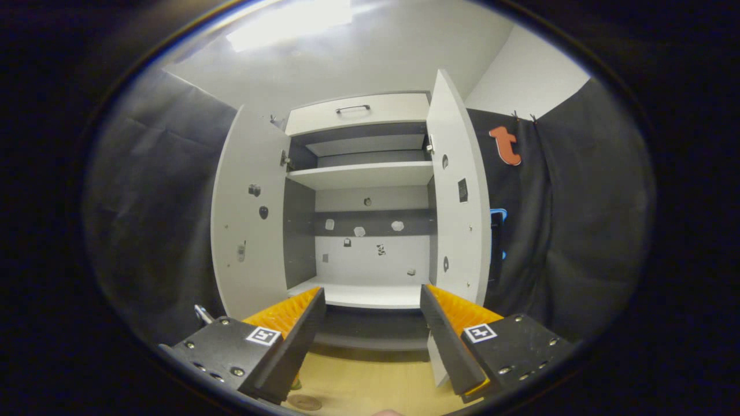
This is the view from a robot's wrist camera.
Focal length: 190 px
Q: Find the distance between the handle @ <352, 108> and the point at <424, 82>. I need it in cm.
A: 182.7 cm
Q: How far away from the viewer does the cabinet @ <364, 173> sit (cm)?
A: 57.9 cm
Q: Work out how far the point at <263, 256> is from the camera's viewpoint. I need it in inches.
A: 16.5 in
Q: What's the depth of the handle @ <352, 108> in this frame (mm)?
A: 537 mm
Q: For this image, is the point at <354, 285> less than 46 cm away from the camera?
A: Nope
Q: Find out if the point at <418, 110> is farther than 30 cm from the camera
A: Yep
